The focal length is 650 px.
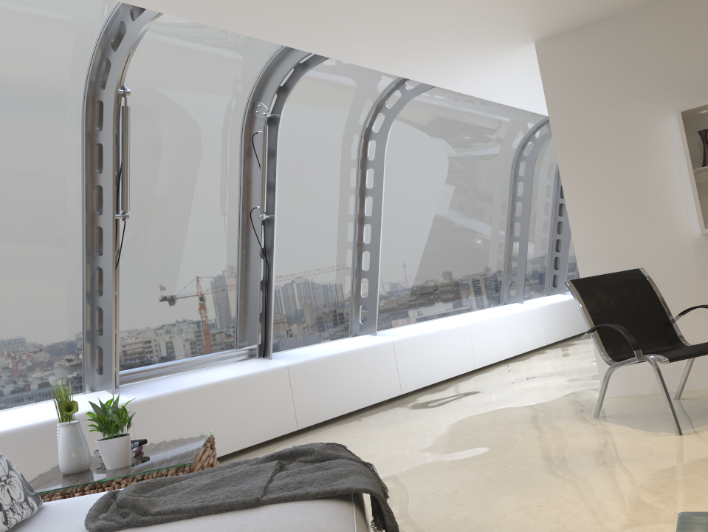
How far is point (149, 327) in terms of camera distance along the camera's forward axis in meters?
5.30

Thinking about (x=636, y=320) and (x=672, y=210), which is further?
(x=672, y=210)

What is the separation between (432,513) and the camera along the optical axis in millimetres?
3036

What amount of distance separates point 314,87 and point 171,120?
1.48 meters

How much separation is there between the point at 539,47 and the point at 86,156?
3618 mm

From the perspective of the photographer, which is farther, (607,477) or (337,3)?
(337,3)

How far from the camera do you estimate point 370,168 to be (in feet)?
23.6

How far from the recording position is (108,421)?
10.6 ft

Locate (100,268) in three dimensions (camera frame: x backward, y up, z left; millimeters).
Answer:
(-4880, -20, 1892)

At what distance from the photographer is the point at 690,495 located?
2714 mm

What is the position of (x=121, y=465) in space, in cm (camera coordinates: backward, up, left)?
(-322, -98, 115)

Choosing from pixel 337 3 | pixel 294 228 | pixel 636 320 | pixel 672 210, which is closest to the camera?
pixel 337 3

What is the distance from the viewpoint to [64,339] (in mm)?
4766

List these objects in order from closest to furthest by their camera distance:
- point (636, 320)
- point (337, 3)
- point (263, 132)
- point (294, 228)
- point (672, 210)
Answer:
point (337, 3), point (636, 320), point (672, 210), point (263, 132), point (294, 228)

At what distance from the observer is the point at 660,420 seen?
4101 millimetres

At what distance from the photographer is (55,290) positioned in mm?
4675

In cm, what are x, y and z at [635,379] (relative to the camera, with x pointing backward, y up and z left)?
(-503, -87, -216)

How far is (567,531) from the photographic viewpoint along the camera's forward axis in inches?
100

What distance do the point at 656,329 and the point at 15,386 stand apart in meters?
4.43

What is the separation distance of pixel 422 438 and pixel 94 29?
364 centimetres

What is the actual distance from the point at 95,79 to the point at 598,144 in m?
3.78

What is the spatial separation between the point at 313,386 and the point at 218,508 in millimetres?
4064

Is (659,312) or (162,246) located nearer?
(659,312)
